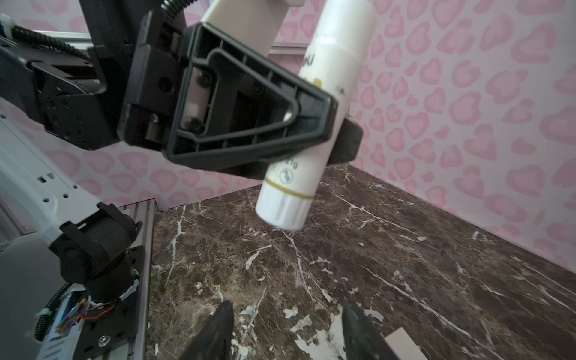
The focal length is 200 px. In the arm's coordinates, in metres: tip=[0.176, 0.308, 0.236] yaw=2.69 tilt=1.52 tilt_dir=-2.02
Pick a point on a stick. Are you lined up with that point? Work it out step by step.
Stick: pixel (294, 179)
Where the gripper would land if it went straight down: below the picture
Error right in the picture ≈ 0.006 m
Error up in the picture ≈ 0.014 m
Picture right, in the arm's axes = (cos(yaw), sin(yaw)) = (cos(2.69), sin(2.69)) = (-0.900, 0.436)
Picture up, in the arm's axes = (-sin(yaw), cos(yaw)) = (-0.436, -0.900)
Move = error right × picture right + error up × picture up = 0.006 × (-0.900, 0.436) + 0.014 × (-0.436, -0.900) = (-0.012, -0.010) m
New position = tip + move = (0.176, 0.308) + (-0.012, -0.010) = (0.164, 0.298) m
Distance to move = √((-0.012)² + (-0.010)²) = 0.016 m
Lined up (within 0.02 m)? 0.016 < 0.02, so yes
